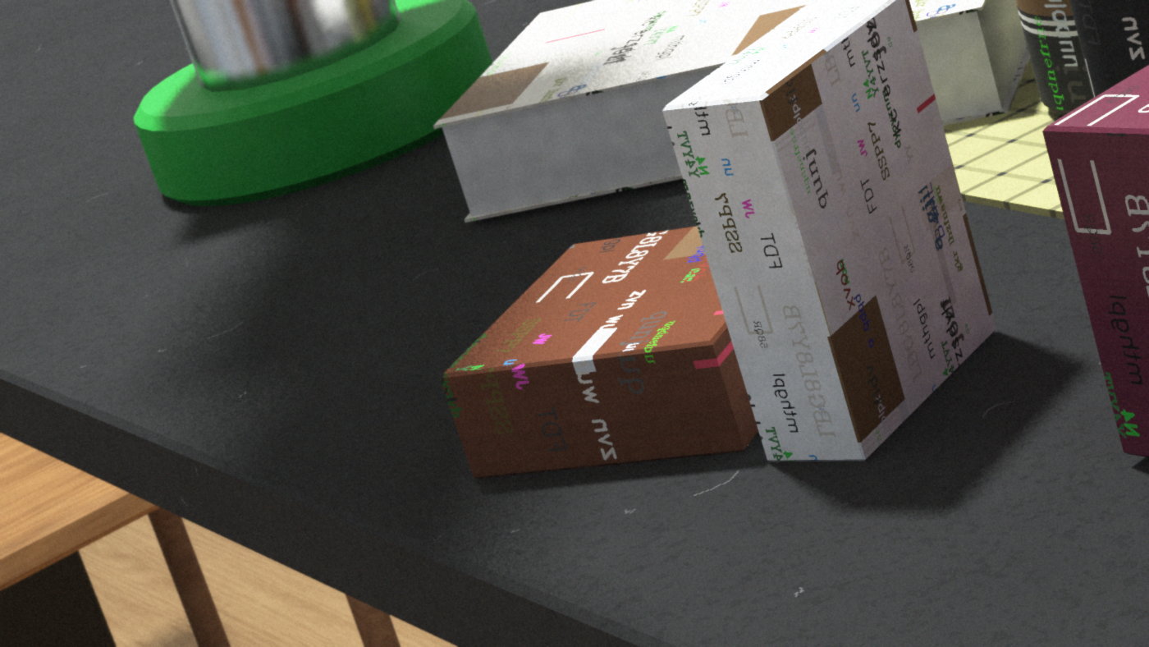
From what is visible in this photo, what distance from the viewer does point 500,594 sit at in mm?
595

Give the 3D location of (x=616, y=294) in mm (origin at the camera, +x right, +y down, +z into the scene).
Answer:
(10, -7, 659)

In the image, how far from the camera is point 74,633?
248.2cm

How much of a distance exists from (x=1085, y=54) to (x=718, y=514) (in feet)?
0.590

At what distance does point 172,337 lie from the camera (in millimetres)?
839

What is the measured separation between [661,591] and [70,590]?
1980 mm

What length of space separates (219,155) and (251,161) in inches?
0.50

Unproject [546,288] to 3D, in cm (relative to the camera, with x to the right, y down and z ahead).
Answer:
(-0.7, -0.9, 68.0)

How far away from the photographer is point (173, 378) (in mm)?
800

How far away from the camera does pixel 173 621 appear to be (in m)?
2.989

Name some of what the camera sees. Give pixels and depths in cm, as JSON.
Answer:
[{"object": "box", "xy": [604, 364], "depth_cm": 62.3}]

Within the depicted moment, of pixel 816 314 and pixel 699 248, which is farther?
pixel 699 248

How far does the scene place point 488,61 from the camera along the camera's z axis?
3.291 ft

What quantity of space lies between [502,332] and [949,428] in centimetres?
11.9

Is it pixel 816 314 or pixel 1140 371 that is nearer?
pixel 1140 371

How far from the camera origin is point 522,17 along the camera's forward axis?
1118 mm

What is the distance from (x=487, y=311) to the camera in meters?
0.770

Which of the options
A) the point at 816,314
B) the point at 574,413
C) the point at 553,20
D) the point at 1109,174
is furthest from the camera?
the point at 553,20
